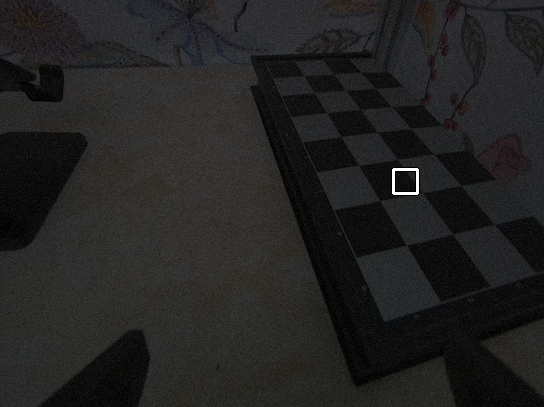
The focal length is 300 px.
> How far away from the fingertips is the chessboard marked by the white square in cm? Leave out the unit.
17.1
